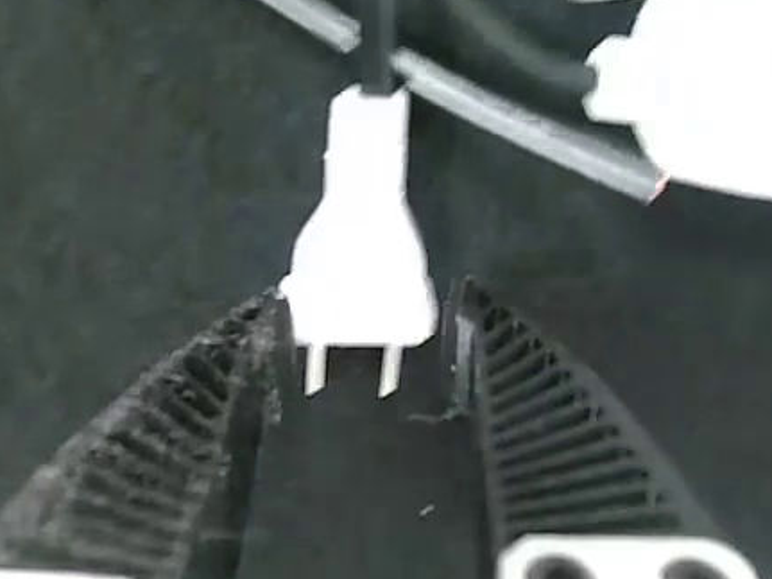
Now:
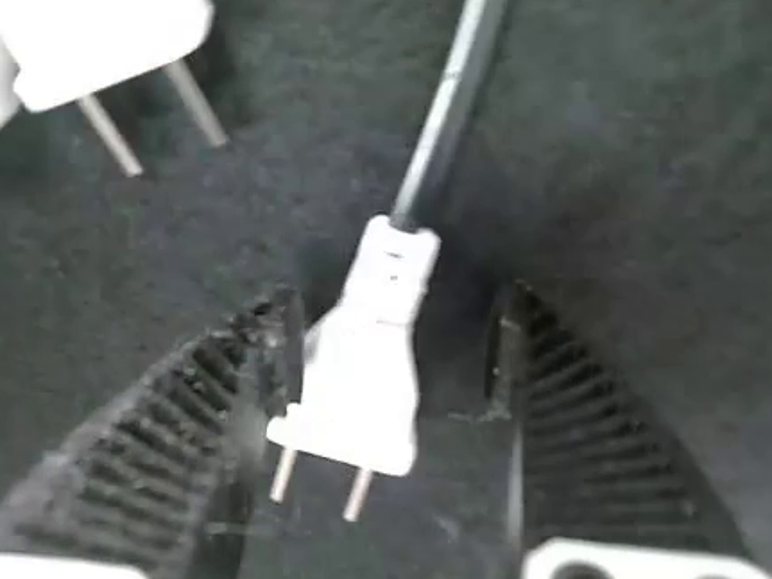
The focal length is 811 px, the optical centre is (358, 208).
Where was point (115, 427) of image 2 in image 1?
on the gripper
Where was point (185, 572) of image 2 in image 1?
on the gripper
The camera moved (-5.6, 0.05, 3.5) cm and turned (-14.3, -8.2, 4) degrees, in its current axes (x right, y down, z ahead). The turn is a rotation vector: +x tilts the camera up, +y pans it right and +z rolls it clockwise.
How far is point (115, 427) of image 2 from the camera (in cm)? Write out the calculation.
Same point in image 1: it moves with the camera, so can't triangulate
Estimated depth ≈ 9.7 cm
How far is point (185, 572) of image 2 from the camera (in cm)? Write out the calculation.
Same point in image 1: it moves with the camera, so can't triangulate
Estimated depth ≈ 8.2 cm
